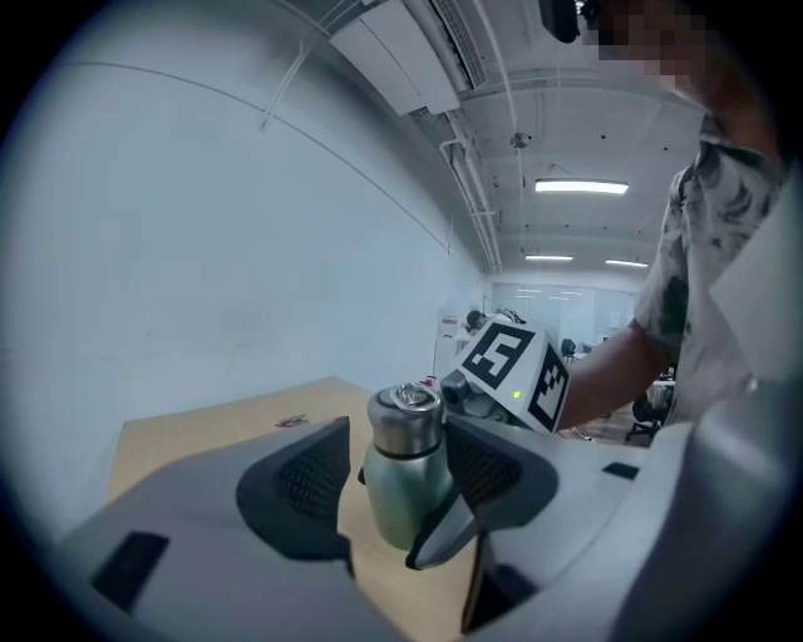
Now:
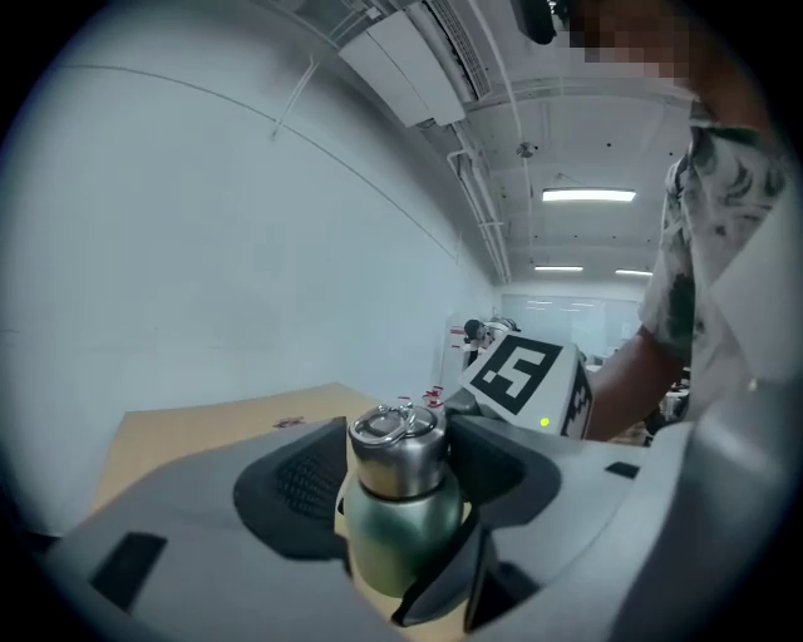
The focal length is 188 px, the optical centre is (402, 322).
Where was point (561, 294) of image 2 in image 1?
[551, 283]
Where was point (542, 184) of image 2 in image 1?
[535, 175]
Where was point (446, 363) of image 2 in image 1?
[438, 353]
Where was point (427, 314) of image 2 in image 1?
[419, 304]
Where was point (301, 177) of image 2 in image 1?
[291, 168]
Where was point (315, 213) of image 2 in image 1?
[306, 206]
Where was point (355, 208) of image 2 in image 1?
[347, 199]
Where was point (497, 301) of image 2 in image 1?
[487, 290]
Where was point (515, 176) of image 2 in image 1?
[507, 165]
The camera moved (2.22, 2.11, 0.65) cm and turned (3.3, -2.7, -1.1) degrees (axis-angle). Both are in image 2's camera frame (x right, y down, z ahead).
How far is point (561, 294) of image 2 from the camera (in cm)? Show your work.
Same point in image 1: (551, 283)
Lens distortion: too large to triangulate
Depth ≈ 478.8 cm
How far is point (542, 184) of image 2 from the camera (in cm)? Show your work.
Same point in image 1: (535, 175)
Lens distortion: too large to triangulate
Depth ≈ 246.4 cm
